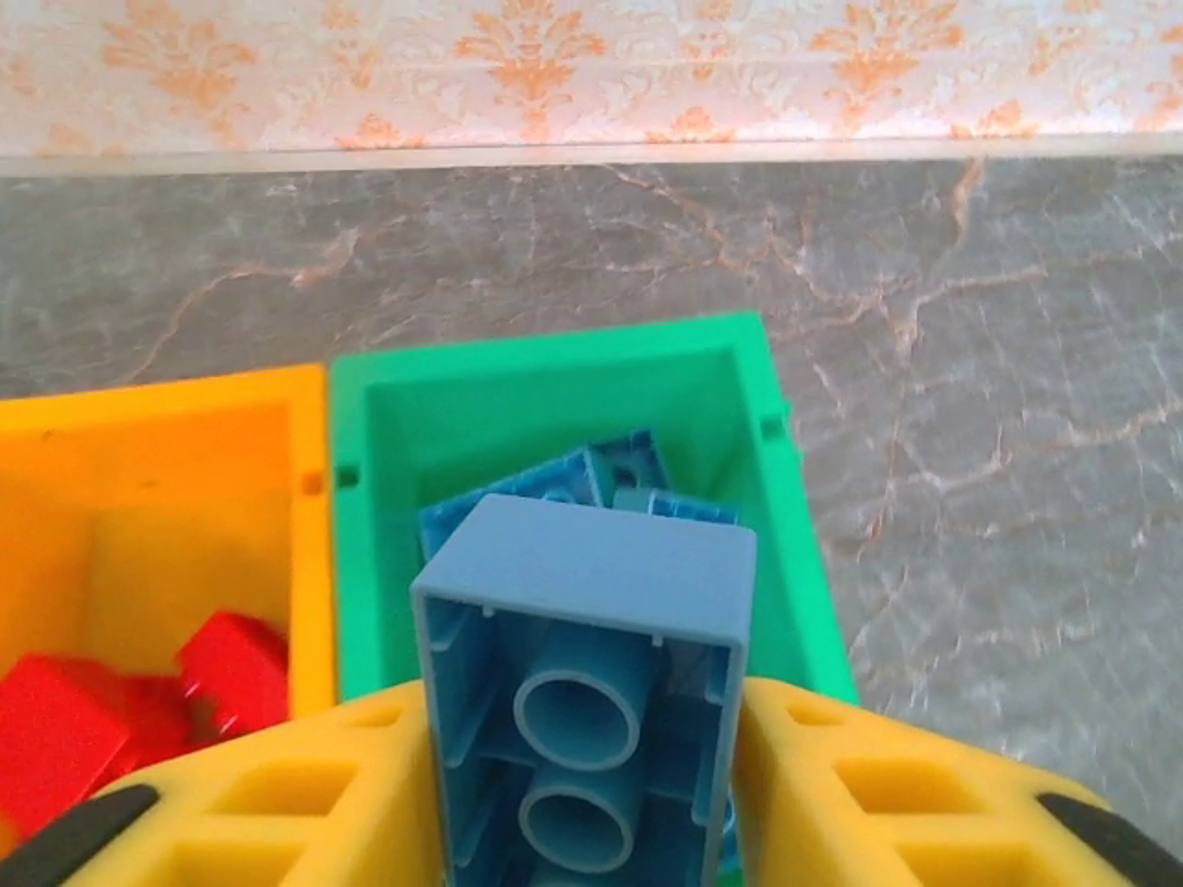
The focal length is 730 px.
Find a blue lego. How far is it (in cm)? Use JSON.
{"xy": [618, 775], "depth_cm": 8.0}
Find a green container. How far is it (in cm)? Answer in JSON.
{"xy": [433, 424], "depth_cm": 21.6}
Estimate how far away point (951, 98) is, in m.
0.318
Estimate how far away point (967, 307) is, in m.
0.292
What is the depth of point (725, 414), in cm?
20.6
